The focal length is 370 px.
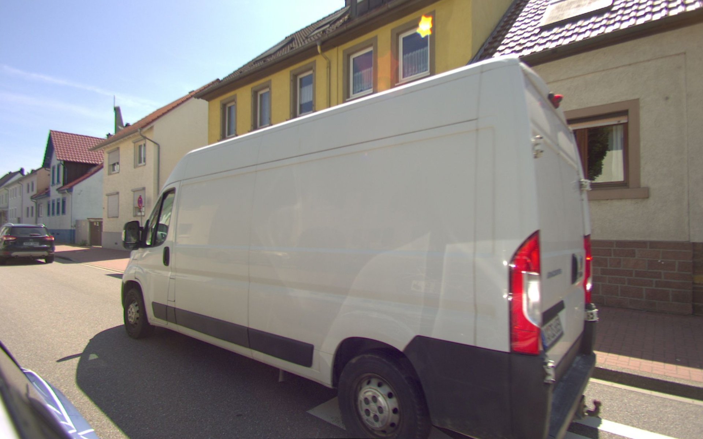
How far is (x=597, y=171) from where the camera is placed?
1618mm

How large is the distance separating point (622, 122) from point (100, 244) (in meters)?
29.0

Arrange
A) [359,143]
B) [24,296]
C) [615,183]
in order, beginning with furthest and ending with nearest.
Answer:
[24,296]
[359,143]
[615,183]

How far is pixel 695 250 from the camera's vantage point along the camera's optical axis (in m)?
1.43

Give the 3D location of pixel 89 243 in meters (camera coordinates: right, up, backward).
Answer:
(-18.94, -1.80, -26.95)

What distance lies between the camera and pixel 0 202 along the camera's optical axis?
189ft

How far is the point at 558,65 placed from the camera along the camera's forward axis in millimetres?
1796

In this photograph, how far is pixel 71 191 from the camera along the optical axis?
29393 mm

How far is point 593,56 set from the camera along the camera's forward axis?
1704 millimetres

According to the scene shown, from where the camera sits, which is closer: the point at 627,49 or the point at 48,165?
the point at 627,49

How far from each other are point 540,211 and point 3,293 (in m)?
11.0

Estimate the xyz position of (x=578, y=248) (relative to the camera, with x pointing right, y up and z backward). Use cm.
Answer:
(104, -13, -164)

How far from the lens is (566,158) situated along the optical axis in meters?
1.72

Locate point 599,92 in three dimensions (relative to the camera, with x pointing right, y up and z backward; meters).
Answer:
(1.15, 0.55, -1.65)

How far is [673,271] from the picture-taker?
1.46 m

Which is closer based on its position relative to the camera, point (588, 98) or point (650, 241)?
point (650, 241)

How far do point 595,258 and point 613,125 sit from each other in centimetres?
57

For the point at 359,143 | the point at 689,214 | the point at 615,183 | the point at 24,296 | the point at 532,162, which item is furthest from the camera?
the point at 24,296

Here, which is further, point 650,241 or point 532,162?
point 532,162

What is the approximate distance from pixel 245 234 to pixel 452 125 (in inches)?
79.1

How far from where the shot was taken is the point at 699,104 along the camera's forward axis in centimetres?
144

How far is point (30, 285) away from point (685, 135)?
42.0 feet

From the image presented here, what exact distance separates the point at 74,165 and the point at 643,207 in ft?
131
